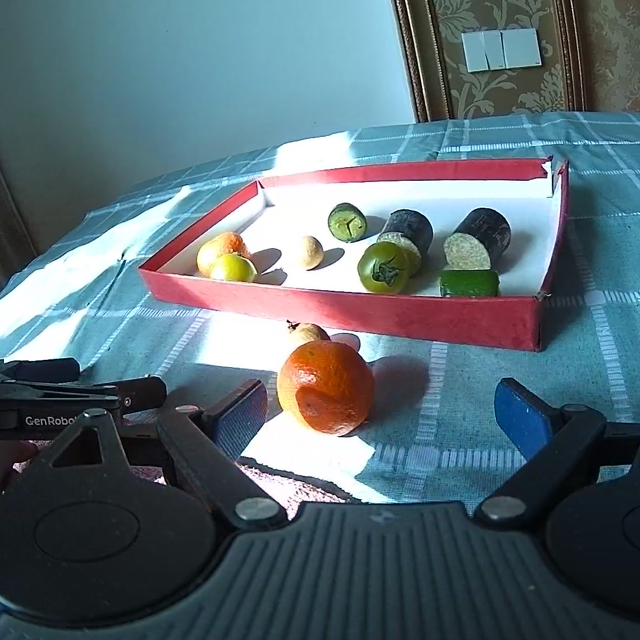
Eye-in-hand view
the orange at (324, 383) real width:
42 mm
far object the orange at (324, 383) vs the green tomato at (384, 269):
The green tomato
